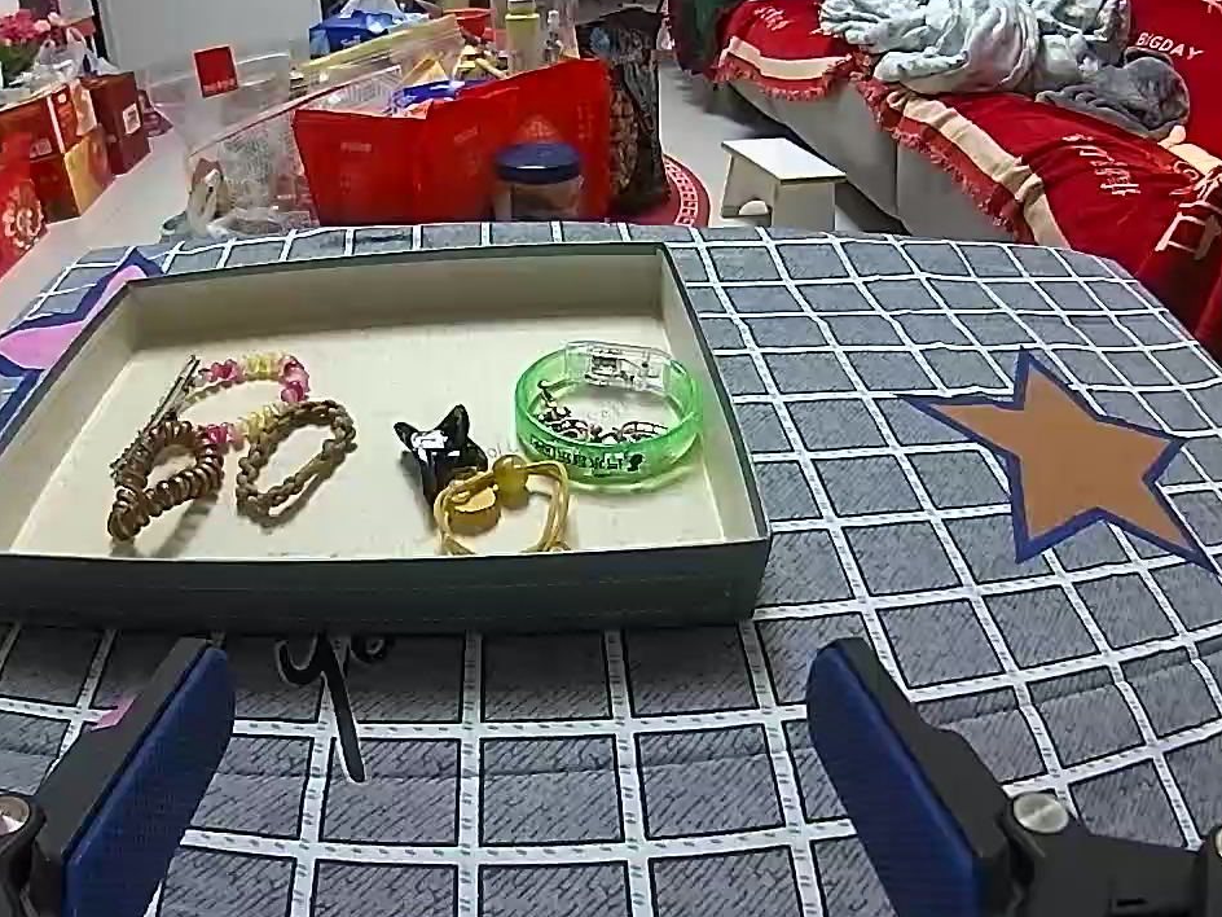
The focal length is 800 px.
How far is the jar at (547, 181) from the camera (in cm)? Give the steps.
Real span ≈ 8.4 cm
Edge pixels: (496, 181), (581, 181)
Span in the image = 581 - 496 = 85 px
Depth = focal length · real span / span in the image = 800 · 8.4 / 85 = 79.1 cm
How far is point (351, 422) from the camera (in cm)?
31.5
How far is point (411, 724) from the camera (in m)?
0.217
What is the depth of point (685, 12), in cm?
243.9
